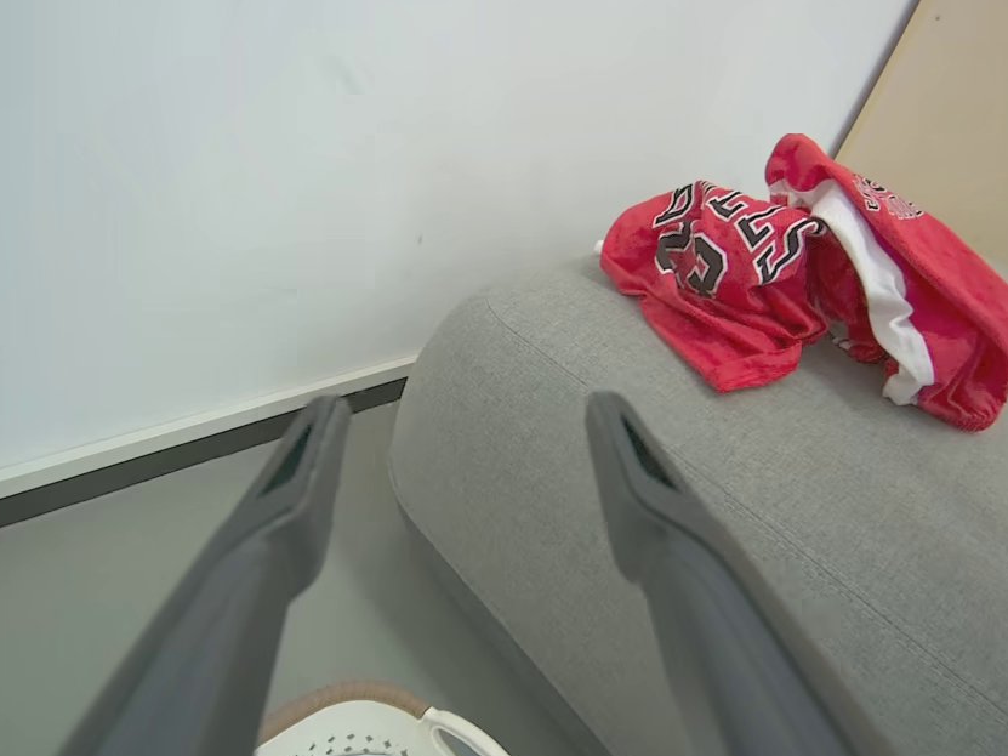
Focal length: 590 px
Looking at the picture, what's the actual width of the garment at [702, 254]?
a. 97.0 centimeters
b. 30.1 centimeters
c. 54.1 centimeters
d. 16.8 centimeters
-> d. 16.8 centimeters
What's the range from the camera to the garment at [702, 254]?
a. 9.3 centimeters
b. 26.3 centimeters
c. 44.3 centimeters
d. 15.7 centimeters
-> c. 44.3 centimeters
